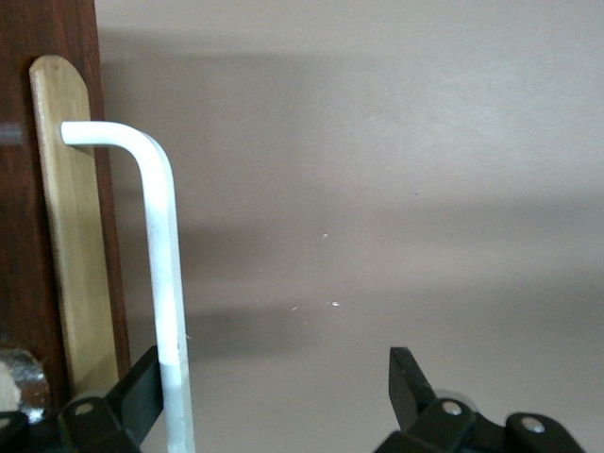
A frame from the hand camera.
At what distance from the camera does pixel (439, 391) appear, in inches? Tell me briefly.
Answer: Around 11.9 in.
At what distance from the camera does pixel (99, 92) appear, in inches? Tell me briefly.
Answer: Around 5.9 in.
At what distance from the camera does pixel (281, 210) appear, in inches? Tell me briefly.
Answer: Around 11.0 in.
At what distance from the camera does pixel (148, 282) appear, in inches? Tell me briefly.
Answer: Around 11.1 in.
